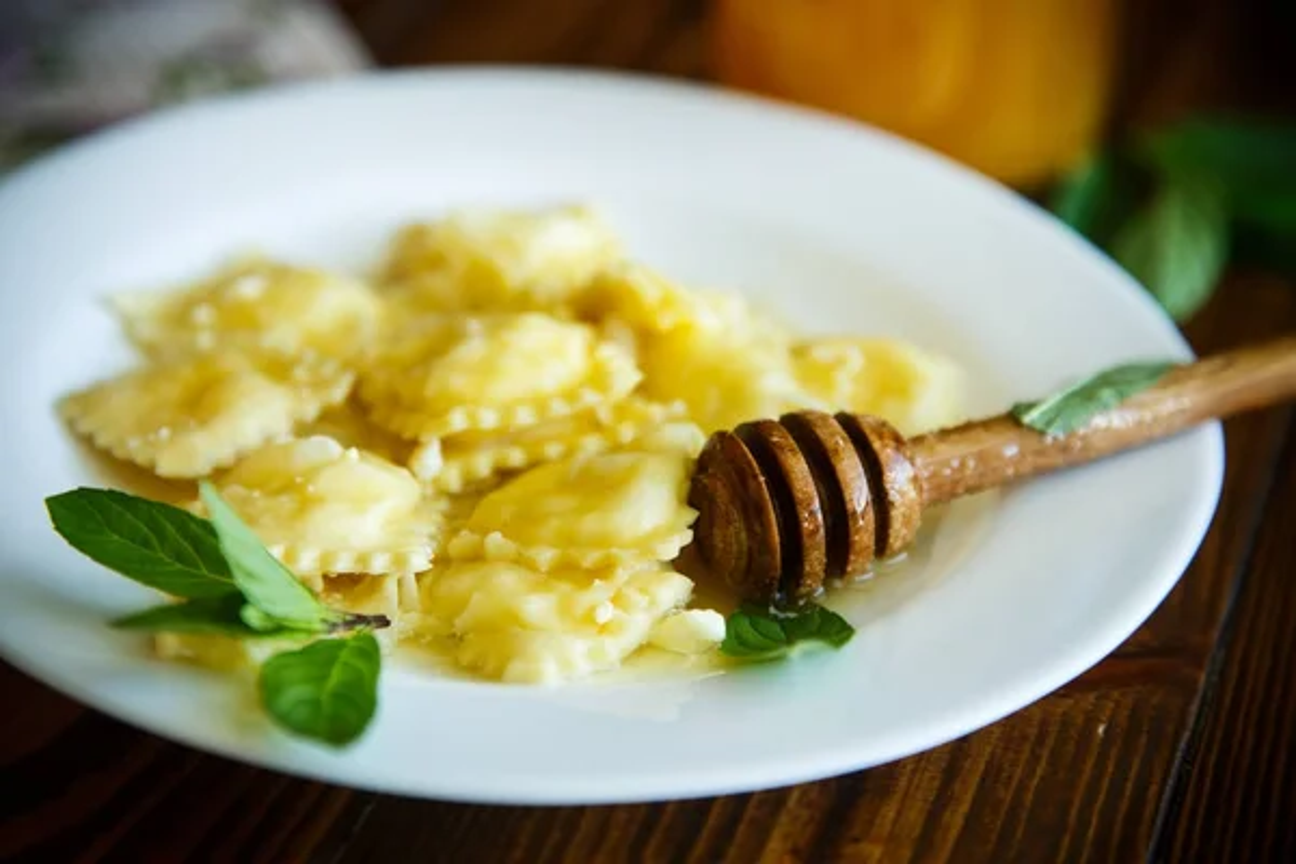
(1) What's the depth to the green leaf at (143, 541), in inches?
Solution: About 14.0 in.
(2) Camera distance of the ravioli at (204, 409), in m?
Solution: About 0.424 m.
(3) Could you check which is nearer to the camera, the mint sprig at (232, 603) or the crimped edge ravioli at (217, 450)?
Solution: The mint sprig.
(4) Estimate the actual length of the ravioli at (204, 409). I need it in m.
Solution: About 0.053 m.
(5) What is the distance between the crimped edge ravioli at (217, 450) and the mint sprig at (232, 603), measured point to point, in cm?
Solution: About 7.3 cm.
